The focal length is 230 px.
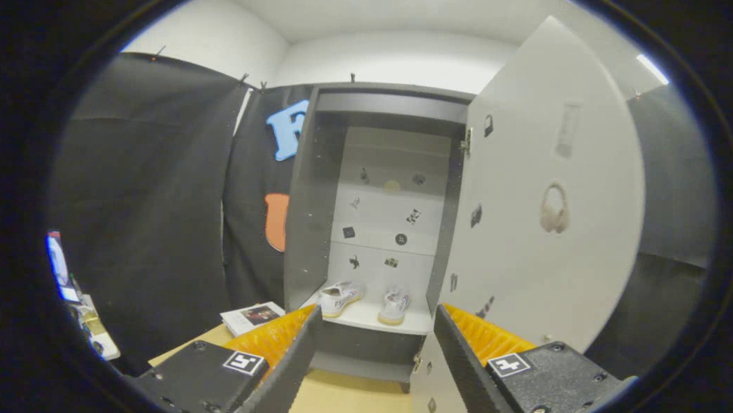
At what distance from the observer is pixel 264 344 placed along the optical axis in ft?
0.28

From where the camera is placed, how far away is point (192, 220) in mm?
839

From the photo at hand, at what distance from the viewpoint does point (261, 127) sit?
1.02 metres

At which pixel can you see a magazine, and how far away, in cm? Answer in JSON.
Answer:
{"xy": [252, 316], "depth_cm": 69.5}

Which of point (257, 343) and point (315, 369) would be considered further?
point (315, 369)

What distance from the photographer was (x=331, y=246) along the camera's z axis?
738mm

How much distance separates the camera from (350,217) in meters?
0.73

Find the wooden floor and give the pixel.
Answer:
[350,406]

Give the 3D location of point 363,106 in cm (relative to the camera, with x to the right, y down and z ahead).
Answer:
(-0.9, -25.5, 45.7)

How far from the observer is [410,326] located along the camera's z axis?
1.560 ft

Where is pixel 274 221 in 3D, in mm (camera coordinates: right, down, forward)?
(-422, 74, 972)

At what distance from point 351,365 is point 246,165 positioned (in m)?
1.08

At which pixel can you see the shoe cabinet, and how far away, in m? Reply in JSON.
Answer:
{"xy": [306, 196], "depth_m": 0.520}

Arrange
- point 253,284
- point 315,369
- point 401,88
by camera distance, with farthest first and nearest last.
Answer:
1. point 253,284
2. point 315,369
3. point 401,88

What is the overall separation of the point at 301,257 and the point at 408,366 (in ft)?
1.64

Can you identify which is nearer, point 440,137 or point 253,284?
point 440,137

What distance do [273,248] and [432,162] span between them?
794 millimetres

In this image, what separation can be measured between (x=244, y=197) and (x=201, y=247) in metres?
0.38

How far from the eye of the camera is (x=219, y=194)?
97.9 centimetres

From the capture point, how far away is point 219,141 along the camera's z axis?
925mm
